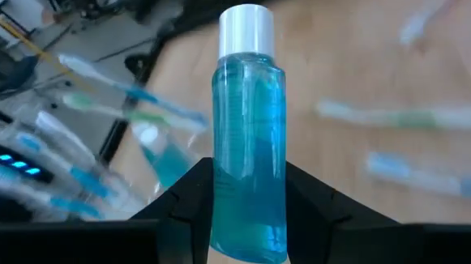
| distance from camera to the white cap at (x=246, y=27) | 9.3 cm. |
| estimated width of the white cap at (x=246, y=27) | 2.0 cm. |
